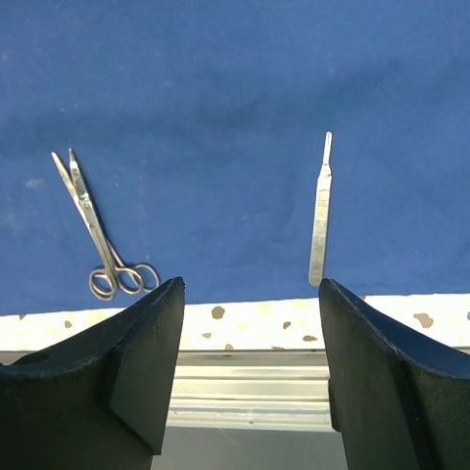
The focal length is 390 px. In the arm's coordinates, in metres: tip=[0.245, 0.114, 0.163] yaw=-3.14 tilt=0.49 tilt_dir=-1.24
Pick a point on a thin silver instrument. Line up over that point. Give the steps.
Thin silver instrument: at (323, 183)
Going straight down, the gripper lands at: (287, 183)
Error right in the image ≈ 0.026 m
Error up in the image ≈ 0.001 m
Image right, in the arm's axes = (cos(yaw), sin(yaw)) = (cos(-3.14), sin(-3.14)) = (-1.000, -0.002)
Image up, in the arm's axes = (-sin(yaw), cos(yaw)) = (0.002, -1.000)
Move = error right · image right + error up · image up = 0.026 · (-1.000, -0.002) + 0.001 · (0.002, -1.000) = (-0.026, -0.001) m
Goal = tip + move = (0.245, 0.114) + (-0.026, -0.001) = (0.219, 0.113) m
Length of the move = √((-0.026)² + (-0.001)²) = 0.026 m
Lined up before the move (within 0.02 m)? 0.026 ≥ 0.02, so no
